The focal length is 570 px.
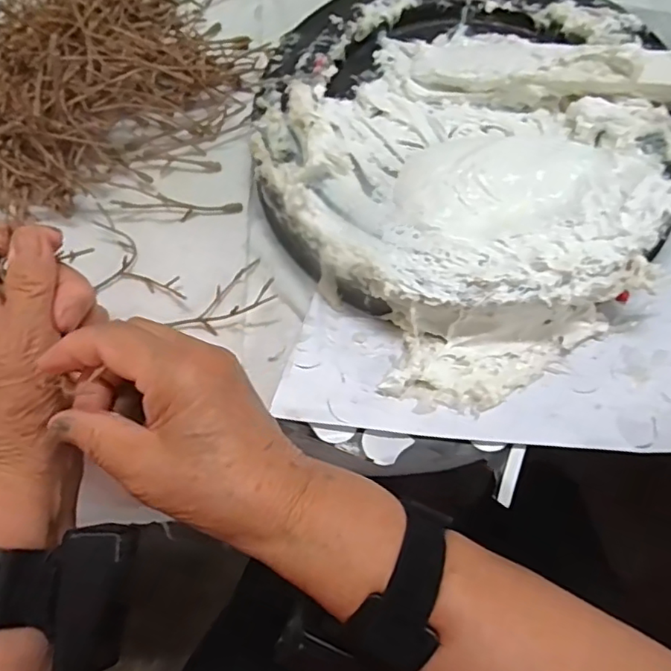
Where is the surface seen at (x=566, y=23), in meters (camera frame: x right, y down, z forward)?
(0.159, -0.214, 0.388)

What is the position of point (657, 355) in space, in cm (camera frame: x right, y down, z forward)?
(18.4, 1.2, 31.9)

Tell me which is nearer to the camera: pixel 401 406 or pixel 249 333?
pixel 401 406

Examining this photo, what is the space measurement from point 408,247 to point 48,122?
0.247 metres

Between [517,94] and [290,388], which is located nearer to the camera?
[290,388]

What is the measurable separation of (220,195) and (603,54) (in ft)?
0.853

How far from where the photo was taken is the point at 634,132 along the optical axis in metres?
0.340

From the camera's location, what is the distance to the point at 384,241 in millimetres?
326

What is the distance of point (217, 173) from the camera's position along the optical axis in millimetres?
405

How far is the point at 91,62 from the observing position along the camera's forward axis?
0.384 meters

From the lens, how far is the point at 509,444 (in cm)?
31.2

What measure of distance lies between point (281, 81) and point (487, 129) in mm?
140

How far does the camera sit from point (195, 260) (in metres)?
0.378

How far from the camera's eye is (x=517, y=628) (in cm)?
22.3

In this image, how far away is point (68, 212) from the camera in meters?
0.404

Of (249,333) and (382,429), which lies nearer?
(382,429)

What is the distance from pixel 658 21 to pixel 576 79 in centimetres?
17.2

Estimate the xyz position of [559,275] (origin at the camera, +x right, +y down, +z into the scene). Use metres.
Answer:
(0.121, -0.032, 0.303)

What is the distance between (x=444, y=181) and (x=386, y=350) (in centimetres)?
10.6

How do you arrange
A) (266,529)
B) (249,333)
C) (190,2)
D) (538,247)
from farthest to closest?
1. (190,2)
2. (249,333)
3. (538,247)
4. (266,529)

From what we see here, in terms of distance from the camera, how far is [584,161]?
0.336 m

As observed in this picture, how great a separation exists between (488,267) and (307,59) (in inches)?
7.85

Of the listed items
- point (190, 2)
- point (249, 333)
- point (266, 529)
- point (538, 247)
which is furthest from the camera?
point (190, 2)
